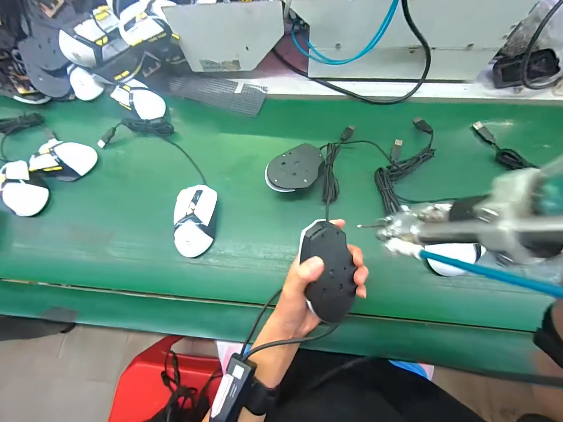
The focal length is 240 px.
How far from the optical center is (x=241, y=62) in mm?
477

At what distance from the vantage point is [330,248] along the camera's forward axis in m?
0.287

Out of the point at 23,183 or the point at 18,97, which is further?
the point at 18,97

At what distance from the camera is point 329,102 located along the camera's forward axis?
512 millimetres

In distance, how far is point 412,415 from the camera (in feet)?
1.031

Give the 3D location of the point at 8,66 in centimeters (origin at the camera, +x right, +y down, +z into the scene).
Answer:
(-59.0, -31.2, 51.8)

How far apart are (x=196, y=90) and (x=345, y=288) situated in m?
0.503

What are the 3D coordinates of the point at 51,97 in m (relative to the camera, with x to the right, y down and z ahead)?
(-0.515, -0.255, 0.538)

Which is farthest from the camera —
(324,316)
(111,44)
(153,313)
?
(111,44)

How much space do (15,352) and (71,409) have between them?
436 mm

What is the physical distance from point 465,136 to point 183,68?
599 millimetres

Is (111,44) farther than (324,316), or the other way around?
(111,44)

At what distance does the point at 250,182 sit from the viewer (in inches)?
17.31

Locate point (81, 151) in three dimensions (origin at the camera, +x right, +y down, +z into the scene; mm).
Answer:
(-397, -118, 476)

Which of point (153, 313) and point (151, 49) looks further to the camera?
point (151, 49)

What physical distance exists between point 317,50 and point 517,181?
1.393 ft

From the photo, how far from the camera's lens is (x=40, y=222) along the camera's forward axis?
0.462 m

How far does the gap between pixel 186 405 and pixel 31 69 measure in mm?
768

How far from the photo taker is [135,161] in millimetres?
479

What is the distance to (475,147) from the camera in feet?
1.496

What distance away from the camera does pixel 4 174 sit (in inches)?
17.83

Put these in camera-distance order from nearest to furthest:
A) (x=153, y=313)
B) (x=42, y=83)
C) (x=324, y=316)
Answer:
(x=324, y=316) → (x=153, y=313) → (x=42, y=83)

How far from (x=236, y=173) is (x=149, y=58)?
32.1 cm
